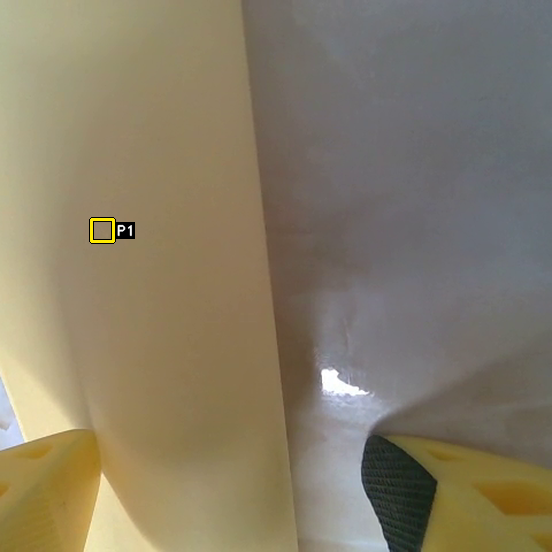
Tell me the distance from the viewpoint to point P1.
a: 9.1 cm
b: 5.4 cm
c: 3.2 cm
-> a
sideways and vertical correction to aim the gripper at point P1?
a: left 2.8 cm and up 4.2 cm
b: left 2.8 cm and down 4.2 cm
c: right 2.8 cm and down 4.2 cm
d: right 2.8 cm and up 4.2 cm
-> a
